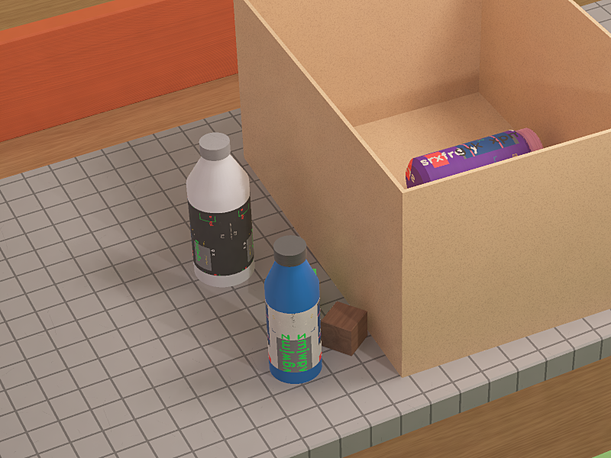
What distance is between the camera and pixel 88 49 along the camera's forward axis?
3339 mm

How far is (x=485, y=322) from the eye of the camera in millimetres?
1615

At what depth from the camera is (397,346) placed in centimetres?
159.8

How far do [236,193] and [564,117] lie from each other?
380 mm

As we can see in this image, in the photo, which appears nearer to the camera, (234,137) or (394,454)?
(234,137)

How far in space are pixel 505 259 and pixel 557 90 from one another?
0.294 metres

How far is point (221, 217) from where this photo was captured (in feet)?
5.477

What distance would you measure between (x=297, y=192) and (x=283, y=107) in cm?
9.4

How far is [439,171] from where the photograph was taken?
5.801 feet

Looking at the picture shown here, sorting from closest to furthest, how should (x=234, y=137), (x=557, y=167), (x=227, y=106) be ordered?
(x=557, y=167) < (x=234, y=137) < (x=227, y=106)

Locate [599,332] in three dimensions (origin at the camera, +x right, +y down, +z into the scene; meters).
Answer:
(0.287, 0.101, 1.653)

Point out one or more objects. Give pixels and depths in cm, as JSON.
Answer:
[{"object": "bottle", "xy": [220, 215], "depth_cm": 166.8}]

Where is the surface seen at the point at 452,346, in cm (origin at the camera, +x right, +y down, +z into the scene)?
(14.0, 11.2, 161.5)

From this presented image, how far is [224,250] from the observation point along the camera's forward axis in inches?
66.76

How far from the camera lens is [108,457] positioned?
1.541 meters

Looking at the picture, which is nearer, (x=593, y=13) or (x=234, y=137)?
(x=234, y=137)

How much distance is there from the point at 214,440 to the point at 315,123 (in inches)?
12.74

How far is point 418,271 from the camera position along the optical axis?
5.048 ft
